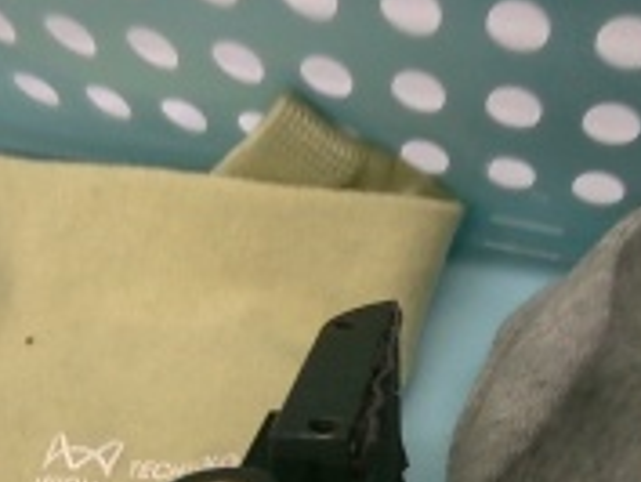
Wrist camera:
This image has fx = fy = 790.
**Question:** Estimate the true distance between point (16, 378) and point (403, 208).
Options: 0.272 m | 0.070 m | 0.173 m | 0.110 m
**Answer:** 0.070 m

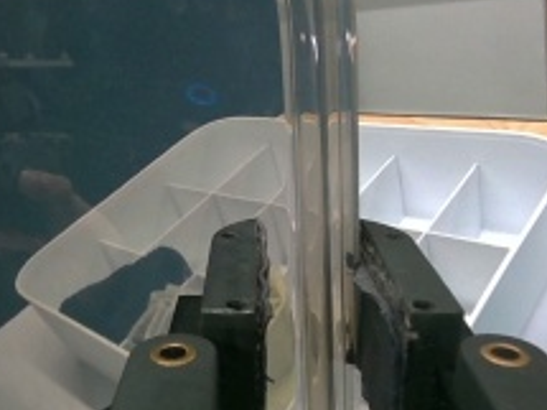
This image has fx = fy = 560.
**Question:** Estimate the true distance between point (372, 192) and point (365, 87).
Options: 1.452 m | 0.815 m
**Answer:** 1.452 m

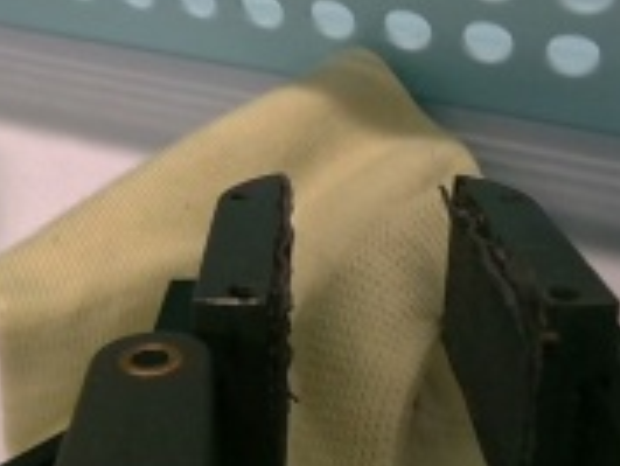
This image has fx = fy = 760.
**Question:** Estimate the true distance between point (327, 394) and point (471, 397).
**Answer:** 0.017 m

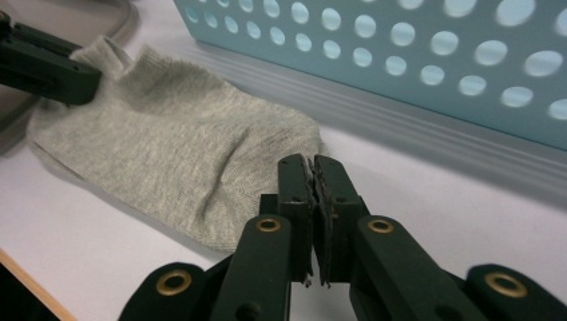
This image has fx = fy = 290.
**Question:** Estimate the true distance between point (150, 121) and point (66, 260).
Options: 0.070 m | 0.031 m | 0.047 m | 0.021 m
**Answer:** 0.070 m

